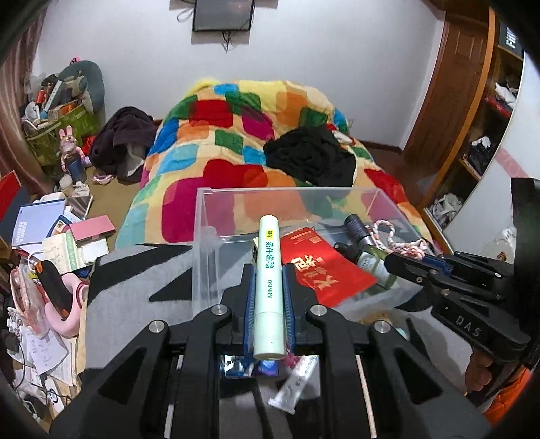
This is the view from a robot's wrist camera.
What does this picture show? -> A black gripper holds a slim, pale item upright in front of a clear plastic bin of odds and ends, in a cluttered room with a bed under a colourful patchwork cover.
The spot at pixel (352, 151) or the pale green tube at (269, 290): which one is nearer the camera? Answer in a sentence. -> Comparing the spot at pixel (352, 151) with the pale green tube at (269, 290), the nearer to the camera is the pale green tube at (269, 290).
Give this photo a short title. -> Gripper at work in a cluttered bedroom
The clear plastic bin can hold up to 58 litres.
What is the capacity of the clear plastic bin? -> 58 litres
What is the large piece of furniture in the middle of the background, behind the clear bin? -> It is a bed with a bright patchwork cover.
